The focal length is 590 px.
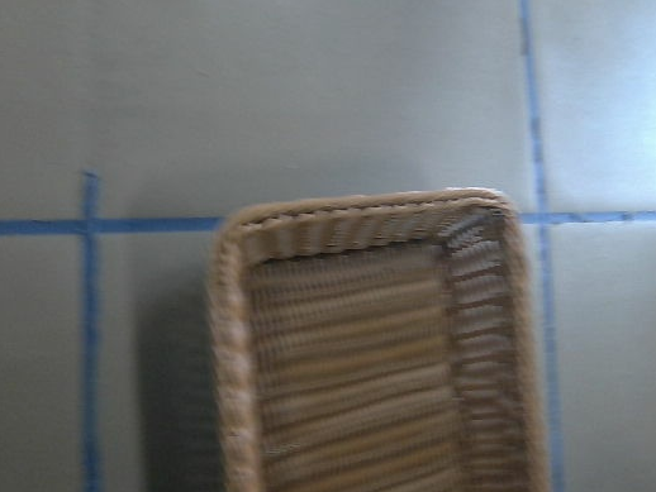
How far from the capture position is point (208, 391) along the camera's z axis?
1.323ft

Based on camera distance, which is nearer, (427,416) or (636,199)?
(427,416)

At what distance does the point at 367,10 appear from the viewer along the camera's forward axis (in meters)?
0.496

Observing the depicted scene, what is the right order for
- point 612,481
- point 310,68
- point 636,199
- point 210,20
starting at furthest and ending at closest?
point 636,199, point 612,481, point 310,68, point 210,20

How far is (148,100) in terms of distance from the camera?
1.346ft

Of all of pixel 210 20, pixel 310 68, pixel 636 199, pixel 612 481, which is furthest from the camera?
pixel 636 199

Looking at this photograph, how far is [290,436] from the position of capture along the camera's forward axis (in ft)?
1.387

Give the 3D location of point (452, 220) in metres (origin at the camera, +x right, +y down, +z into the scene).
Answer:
(0.099, -0.020, 0.464)

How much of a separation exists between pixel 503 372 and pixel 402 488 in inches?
4.77

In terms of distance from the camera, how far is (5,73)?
37.4cm

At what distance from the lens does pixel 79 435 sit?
37.0 cm

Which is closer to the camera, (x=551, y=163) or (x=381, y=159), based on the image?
(x=381, y=159)

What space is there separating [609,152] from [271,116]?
1.236 feet

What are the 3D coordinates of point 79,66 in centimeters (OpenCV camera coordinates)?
(-16.5, -11.9, 39.3)

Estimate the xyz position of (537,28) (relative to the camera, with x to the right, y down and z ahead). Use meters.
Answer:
(0.209, -0.218, 0.583)

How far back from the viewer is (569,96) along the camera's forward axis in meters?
0.593

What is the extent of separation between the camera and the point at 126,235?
0.393m

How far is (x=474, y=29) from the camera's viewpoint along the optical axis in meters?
0.546

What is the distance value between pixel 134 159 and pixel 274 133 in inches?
4.13

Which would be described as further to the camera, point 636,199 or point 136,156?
point 636,199

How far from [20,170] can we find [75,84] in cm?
6.7

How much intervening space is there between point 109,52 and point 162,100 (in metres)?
0.046
